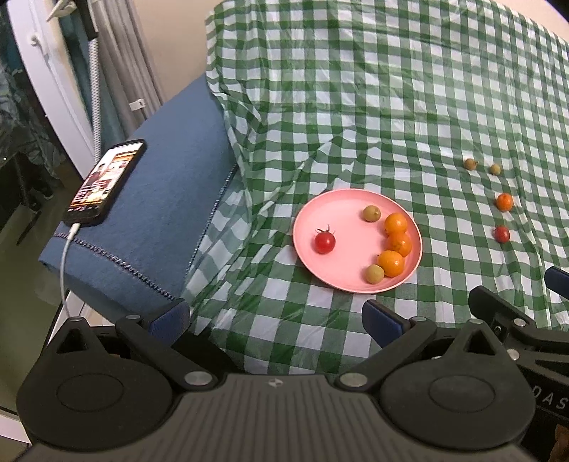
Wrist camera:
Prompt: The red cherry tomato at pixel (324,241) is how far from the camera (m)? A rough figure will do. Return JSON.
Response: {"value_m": 0.38}

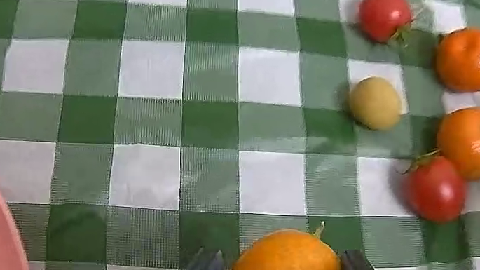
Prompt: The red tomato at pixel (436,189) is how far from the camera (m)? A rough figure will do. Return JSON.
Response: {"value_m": 0.25}

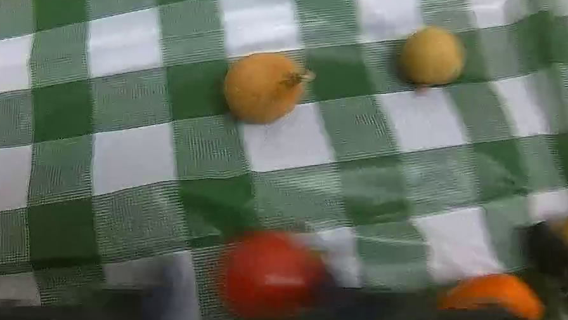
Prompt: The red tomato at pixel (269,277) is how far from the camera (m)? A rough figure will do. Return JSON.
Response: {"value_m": 0.14}

